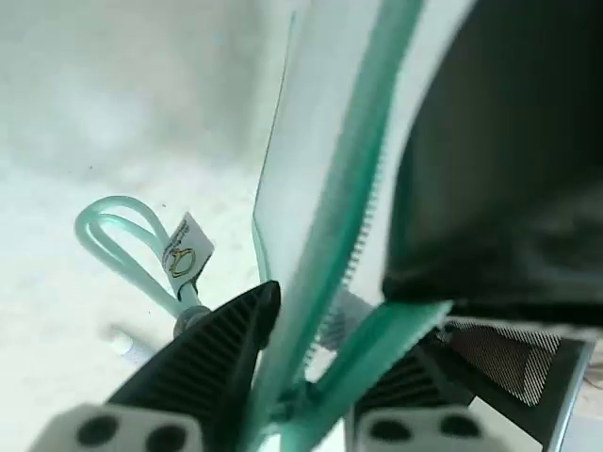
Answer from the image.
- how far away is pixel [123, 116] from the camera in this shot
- 22.4 cm
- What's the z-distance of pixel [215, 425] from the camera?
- 8.1 cm
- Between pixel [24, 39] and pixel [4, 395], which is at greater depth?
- pixel [4, 395]
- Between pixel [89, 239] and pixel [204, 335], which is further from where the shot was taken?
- pixel [89, 239]
